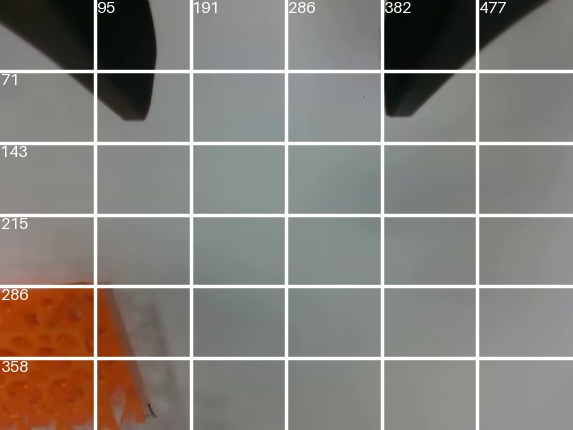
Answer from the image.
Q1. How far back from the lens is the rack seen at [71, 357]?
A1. about 43.5 centimeters

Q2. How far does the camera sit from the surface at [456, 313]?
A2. about 45.8 centimeters

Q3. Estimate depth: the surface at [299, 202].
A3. about 40.9 centimeters

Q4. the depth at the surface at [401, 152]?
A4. about 38.5 centimeters

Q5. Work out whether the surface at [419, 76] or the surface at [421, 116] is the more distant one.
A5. the surface at [421, 116]

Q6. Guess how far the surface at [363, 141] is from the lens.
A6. about 38.2 centimeters

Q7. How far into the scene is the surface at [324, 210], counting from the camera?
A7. about 41.3 centimeters

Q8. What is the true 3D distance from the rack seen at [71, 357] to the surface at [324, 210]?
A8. about 23.2 centimeters

